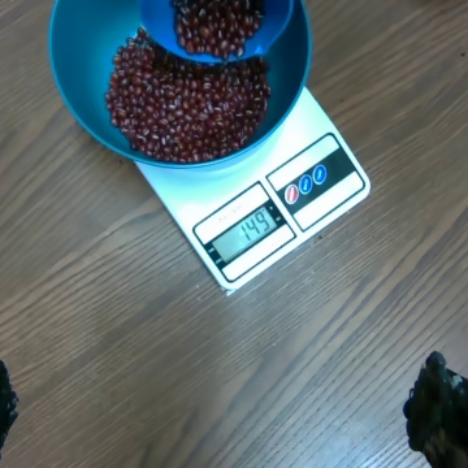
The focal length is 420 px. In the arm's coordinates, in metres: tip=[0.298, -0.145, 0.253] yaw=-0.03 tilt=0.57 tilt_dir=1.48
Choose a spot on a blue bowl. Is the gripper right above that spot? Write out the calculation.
Blue bowl: at (92, 25)
Spot straight below the gripper: (207, 310)
Offset right in the picture: about -0.086 m
Offset up in the picture: about 0.207 m
Picture right, in the arm's axes = (cos(yaw), sin(yaw)) = (cos(-0.03), sin(-0.03)) = (1.000, -0.030)
Picture up, in the arm's axes = (-sin(yaw), cos(yaw)) = (0.030, 1.000)
Move = offset right * picture right + offset up * picture up = -0.086 * (1.000, -0.030) + 0.207 * (0.030, 1.000) = (-0.080, 0.210) m
Goal = tip + move = (0.298, -0.145) + (-0.080, 0.210) = (0.218, 0.065) m
Distance to move = sqrt((-0.080)^2 + 0.210^2) = 0.225 m
Lined up (within 0.02 m)? 0.225 >= 0.02, so no
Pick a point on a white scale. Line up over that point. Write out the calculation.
White scale: at (251, 206)
Spot straight below the gripper: (207, 310)
Offset right in the picture: about 0.034 m
Offset up in the picture: about 0.086 m
Picture right, in the arm's axes = (cos(yaw), sin(yaw)) = (cos(-0.03), sin(-0.03)) = (1.000, -0.030)
Picture up, in the arm's axes = (-sin(yaw), cos(yaw)) = (0.030, 1.000)
Move = offset right * picture right + offset up * picture up = 0.034 * (1.000, -0.030) + 0.086 * (0.030, 1.000) = (0.037, 0.085) m
Goal = tip + move = (0.298, -0.145) + (0.037, 0.085) = (0.335, -0.060) m
Distance to move = sqrt(0.037^2 + 0.085^2) = 0.093 m
Already lined up (within 0.02 m)? 0.093 >= 0.02, so no
